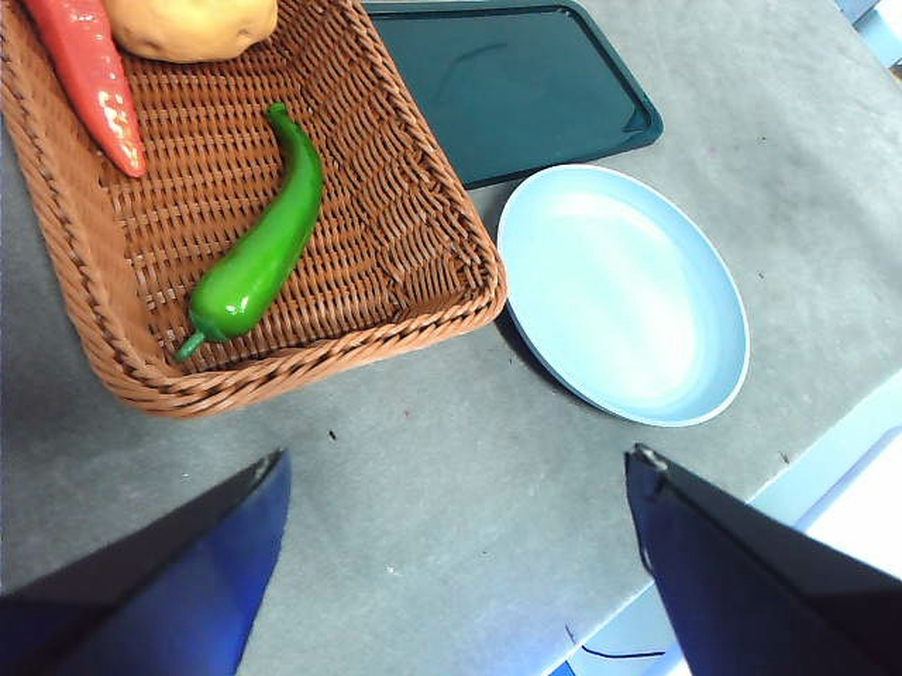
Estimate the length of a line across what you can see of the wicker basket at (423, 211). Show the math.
True size ≈ 19.8 cm
Opposite edges: (43, 229), (416, 106)
Size in the image = √((416 − 43)² + (229 − 106)²) = 393 px
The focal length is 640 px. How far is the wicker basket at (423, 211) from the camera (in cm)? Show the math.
Depth = focal length × true size / size in the image = 640 × 19.8 / 393 = 32.2 cm
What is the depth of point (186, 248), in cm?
32.2
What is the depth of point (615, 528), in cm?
36.6
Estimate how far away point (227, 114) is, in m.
0.370
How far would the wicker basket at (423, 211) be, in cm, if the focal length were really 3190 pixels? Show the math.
Depth = focal length × true size / size in the image = 3190 × 19.8 / 393 = 160.7 cm
